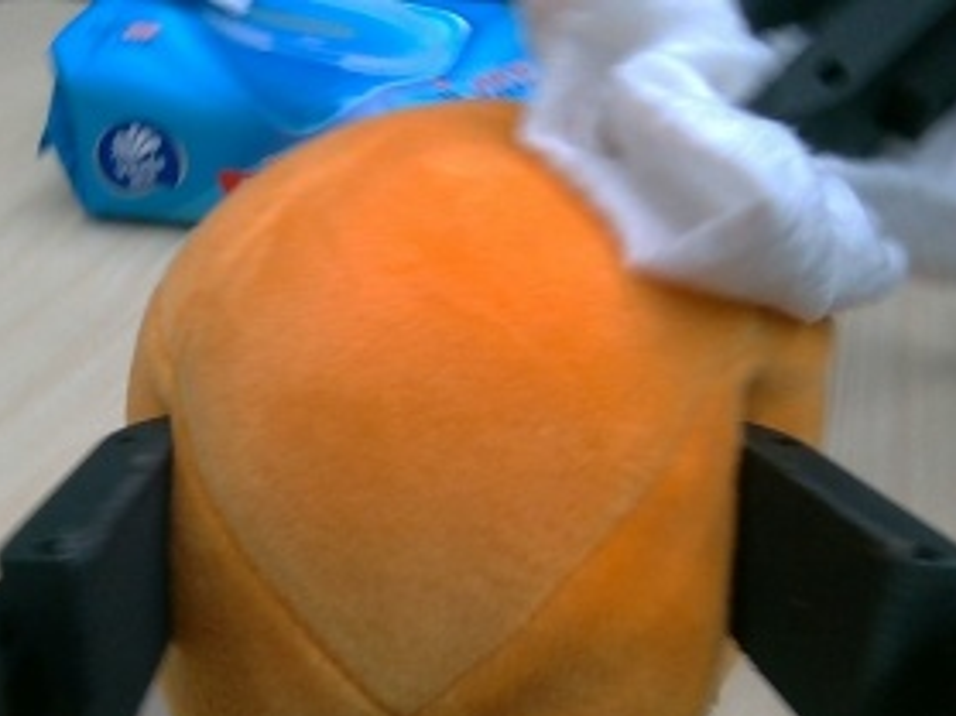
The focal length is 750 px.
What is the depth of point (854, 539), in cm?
6.8
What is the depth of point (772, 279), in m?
0.086
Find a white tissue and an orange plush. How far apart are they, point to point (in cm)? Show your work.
White tissue: pixel (782, 227), depth ≈ 8.0 cm
Orange plush: pixel (454, 402), depth ≈ 7.3 cm
Gap across the image ≈ 4.1 cm
Depth gap = 8.0 - 7.3 = 0.7 cm
Straight-line distance = √(gap across the image² + depth gap²) = √(4.1² + 0.7²) = 4.2 cm
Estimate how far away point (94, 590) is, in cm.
6.6
